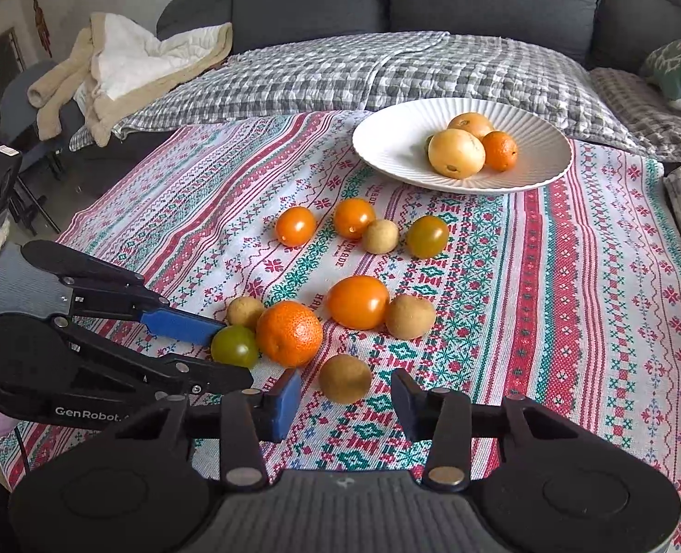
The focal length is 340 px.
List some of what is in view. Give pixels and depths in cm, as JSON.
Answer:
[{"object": "grey checked quilt", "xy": [347, 71], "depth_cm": 44.4}, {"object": "white ribbed plate", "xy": [384, 139], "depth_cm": 32.6}, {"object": "brown longan", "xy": [344, 378], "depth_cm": 16.4}, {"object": "cloth", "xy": [577, 283], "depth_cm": 19.8}, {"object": "beige blanket", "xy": [116, 61], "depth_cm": 92.0}]

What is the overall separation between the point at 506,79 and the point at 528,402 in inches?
17.20

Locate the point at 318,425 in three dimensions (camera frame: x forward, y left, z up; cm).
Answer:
(16.6, 1.2, -7.7)

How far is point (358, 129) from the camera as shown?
32.0 centimetres

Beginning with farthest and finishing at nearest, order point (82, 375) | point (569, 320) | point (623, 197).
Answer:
point (623, 197) → point (569, 320) → point (82, 375)

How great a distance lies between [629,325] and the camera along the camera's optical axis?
0.531 feet

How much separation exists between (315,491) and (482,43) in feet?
2.82

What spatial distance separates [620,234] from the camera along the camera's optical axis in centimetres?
21.5

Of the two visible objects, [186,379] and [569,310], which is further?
[569,310]

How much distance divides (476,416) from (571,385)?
0.11 m

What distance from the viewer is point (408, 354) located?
0.19m

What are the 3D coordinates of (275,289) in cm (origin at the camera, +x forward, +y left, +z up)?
(23.9, 4.6, -0.9)

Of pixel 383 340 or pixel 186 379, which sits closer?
pixel 186 379

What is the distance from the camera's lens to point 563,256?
0.683 feet

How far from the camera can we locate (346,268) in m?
0.25

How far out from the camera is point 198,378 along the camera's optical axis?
14.9 centimetres

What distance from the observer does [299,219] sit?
0.871 feet

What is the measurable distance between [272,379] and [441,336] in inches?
4.04
